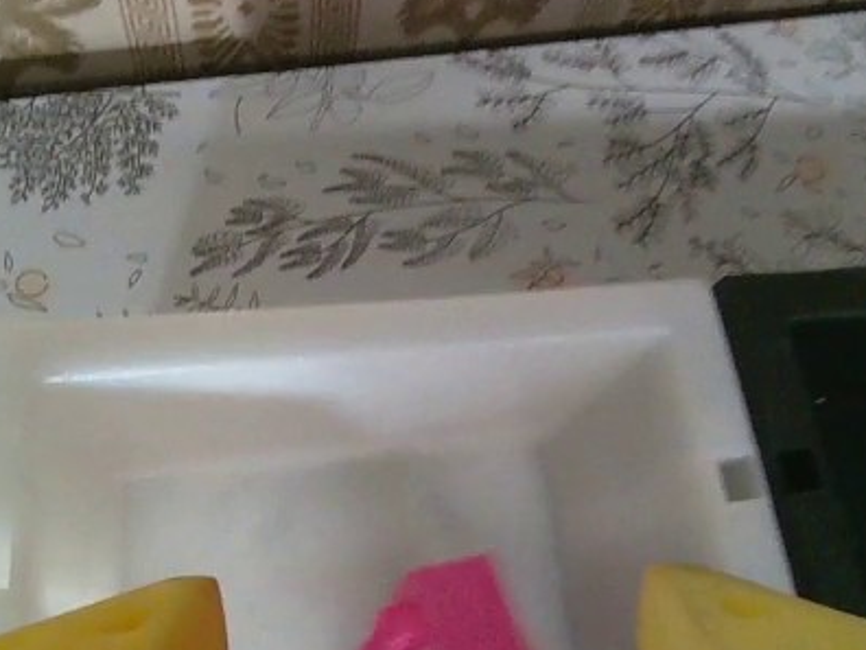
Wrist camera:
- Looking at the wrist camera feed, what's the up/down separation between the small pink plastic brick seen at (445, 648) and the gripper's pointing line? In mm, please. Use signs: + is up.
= -59
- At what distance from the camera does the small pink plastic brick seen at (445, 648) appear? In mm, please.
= 163
